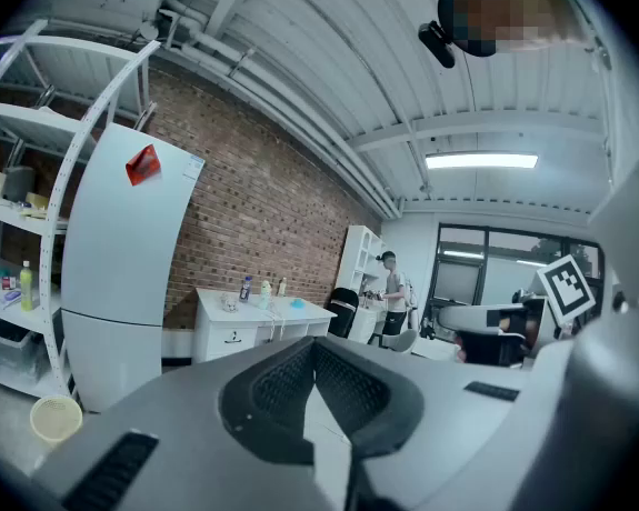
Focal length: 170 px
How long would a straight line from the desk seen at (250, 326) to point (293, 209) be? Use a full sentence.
Measured point to point, the desk seen at (250, 326) and point (293, 209) are 1279 mm apart.
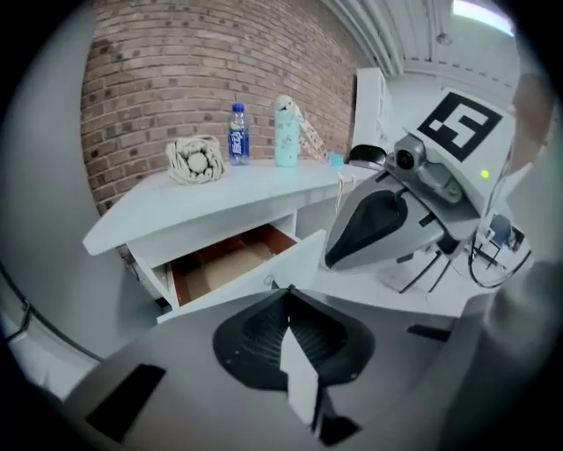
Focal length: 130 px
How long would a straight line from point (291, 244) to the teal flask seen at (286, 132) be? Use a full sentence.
Measured point to point, point (291, 244) and the teal flask seen at (286, 132) are 320 mm apart.
